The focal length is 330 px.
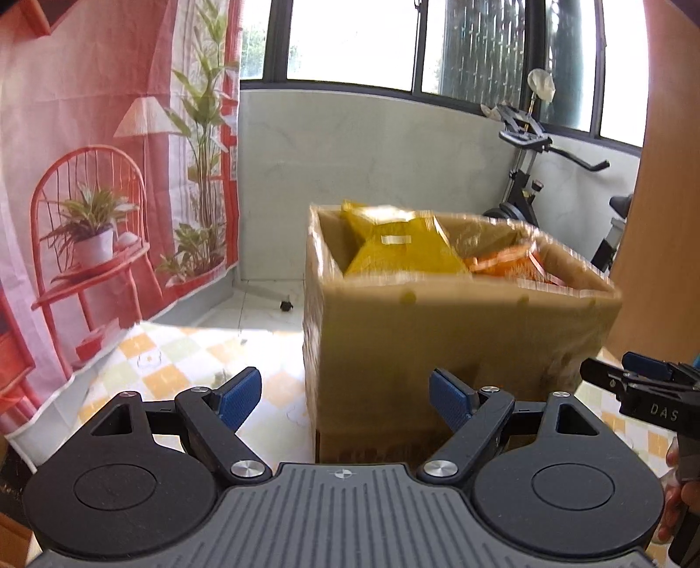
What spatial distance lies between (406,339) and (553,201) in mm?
1604

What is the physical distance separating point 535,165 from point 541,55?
2.618 feet

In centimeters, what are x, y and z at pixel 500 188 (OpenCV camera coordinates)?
(86.3, -62.0, 163.3)

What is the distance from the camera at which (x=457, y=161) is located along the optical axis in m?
1.551

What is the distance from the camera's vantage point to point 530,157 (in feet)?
3.813

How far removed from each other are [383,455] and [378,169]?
1.475 metres

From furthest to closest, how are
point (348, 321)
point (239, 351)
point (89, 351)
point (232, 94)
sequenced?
1. point (232, 94)
2. point (89, 351)
3. point (239, 351)
4. point (348, 321)

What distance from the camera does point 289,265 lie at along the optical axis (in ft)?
5.579

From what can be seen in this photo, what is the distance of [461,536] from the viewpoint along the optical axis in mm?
41

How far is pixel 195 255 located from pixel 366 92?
1138mm

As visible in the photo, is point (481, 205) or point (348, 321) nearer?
point (348, 321)

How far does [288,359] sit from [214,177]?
964 millimetres

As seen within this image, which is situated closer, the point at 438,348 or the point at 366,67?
the point at 438,348

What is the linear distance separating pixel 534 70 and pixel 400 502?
2.091 metres

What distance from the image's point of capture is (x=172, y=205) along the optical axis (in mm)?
962

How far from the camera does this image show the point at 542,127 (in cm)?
143.9

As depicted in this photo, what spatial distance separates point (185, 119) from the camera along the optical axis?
882 mm

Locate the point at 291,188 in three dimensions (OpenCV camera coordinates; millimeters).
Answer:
(-271, -533, 1507)

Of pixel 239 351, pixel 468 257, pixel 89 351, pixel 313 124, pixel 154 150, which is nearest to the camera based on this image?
pixel 468 257

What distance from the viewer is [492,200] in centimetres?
166.4

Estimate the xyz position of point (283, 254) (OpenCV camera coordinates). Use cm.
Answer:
(-33.2, -22.8, 166.1)

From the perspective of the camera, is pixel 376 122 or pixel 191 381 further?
pixel 376 122

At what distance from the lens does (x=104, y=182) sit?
2.201ft
